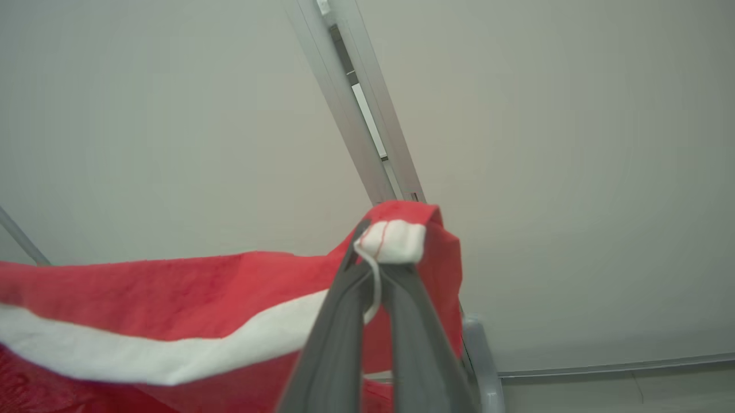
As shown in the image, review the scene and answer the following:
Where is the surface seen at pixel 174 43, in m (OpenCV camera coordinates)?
(-0.278, -0.236, 0.402)

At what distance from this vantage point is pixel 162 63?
42.0 centimetres

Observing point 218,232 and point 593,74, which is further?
point 218,232

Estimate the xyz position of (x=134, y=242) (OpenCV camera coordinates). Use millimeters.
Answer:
(-505, 81, 608)

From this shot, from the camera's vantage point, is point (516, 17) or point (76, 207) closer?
point (516, 17)

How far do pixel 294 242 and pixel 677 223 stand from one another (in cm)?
56.2

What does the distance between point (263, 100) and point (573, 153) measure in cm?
42.1

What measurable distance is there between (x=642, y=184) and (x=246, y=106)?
1.793ft

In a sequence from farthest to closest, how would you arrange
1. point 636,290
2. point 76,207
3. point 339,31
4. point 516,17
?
point 76,207
point 636,290
point 339,31
point 516,17

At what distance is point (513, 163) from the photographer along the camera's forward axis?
1.214 feet

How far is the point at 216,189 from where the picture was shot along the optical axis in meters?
0.496

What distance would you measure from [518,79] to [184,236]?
0.628 metres

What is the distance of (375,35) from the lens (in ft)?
1.127

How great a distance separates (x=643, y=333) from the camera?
43.1 centimetres

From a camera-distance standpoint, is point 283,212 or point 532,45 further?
point 283,212

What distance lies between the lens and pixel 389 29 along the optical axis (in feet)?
1.109

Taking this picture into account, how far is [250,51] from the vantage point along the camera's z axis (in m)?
0.384

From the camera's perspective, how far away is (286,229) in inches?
19.66

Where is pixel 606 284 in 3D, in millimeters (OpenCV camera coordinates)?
(357, 116, 410)

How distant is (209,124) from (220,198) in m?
0.130

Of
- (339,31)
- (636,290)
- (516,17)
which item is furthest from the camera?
(636,290)

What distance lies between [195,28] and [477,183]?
1.470 ft

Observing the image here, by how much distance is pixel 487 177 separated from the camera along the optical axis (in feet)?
1.264
